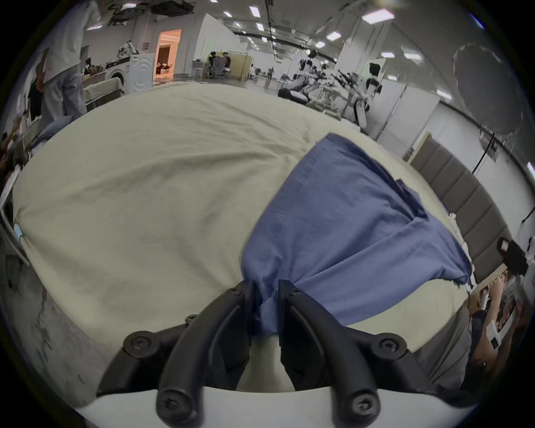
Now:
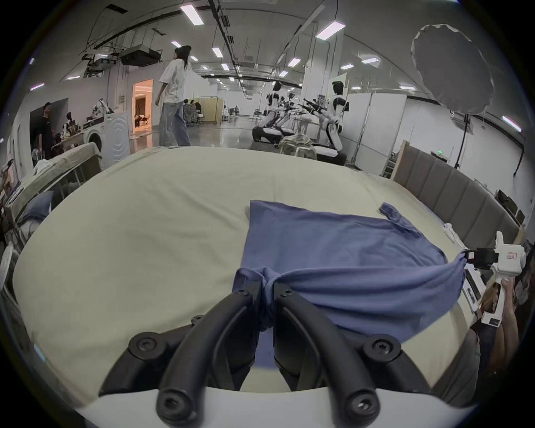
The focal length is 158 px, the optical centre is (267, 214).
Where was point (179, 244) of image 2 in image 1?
[230, 120]
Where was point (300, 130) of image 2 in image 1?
[328, 98]
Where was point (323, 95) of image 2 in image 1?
[357, 74]
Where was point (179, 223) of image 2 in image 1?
[229, 112]
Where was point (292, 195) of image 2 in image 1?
[324, 127]
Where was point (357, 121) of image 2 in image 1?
[385, 107]
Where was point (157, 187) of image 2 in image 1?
[201, 96]
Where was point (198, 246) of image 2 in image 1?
[249, 124]
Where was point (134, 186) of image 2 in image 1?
[176, 94]
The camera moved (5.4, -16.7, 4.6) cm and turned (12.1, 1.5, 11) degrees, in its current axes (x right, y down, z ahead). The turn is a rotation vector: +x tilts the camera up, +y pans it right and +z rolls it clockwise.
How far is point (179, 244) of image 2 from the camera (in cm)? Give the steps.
Match in image 1: (230, 120)
Lens distortion: too large to triangulate
Depth by eye ≈ 26.5 cm
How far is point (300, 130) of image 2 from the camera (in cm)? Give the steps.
Match in image 1: (328, 98)
Lens distortion: too large to triangulate
Depth by eye ≈ 401.6 cm
